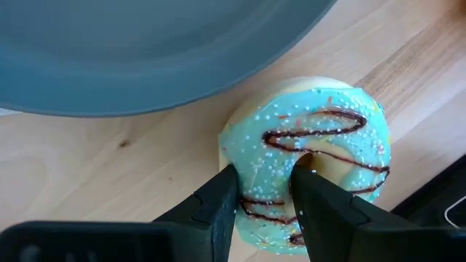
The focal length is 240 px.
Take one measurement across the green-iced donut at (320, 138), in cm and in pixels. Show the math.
Physical size ~ 6.1 cm
Edges: (239, 180), (390, 144)
Size in pixels = sqrt((390 - 239)**2 + (180 - 144)**2) = 155 px
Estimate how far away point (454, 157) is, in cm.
14.1
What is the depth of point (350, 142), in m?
0.086
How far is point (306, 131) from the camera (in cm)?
8.2
